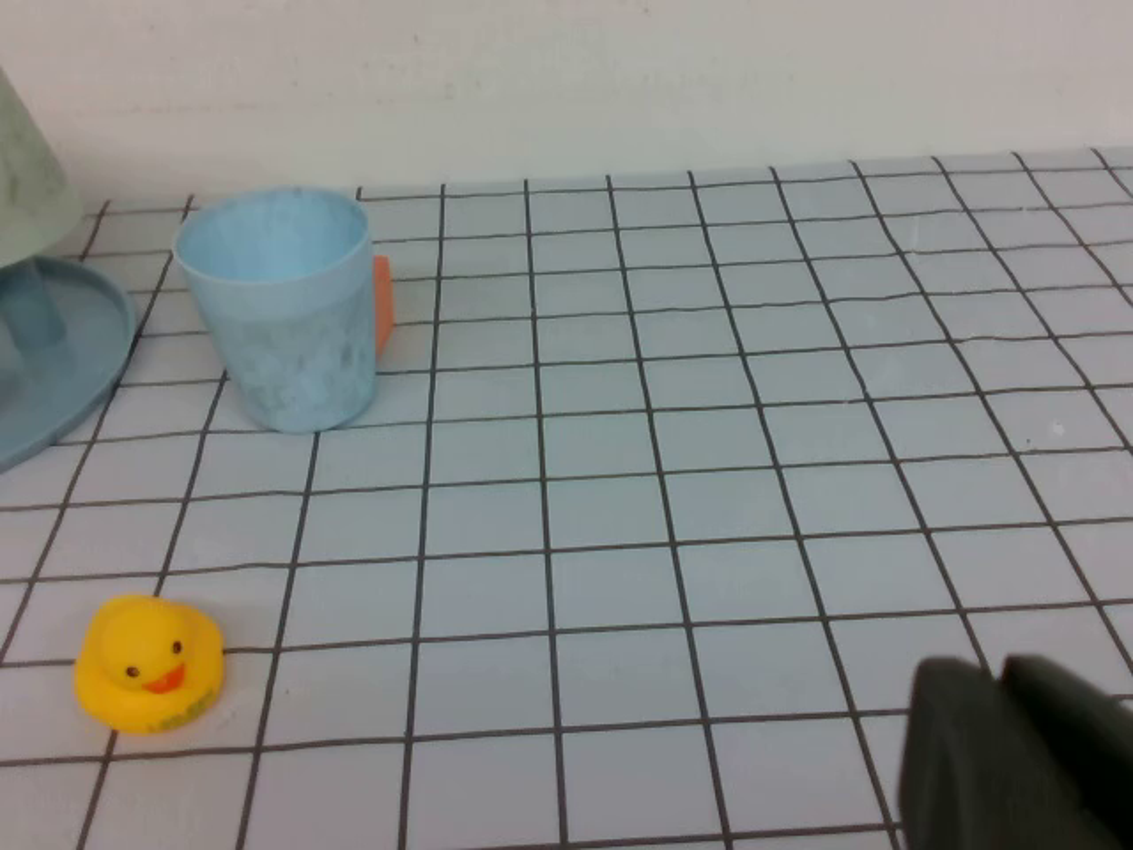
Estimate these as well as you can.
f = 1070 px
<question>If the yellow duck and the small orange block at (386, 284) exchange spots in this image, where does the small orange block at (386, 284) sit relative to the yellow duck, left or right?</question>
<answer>Left.</answer>
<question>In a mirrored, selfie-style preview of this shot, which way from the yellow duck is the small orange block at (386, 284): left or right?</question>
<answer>Left.</answer>
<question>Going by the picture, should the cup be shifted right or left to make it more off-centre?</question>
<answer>Left.</answer>
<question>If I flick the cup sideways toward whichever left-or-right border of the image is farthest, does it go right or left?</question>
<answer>Right.</answer>
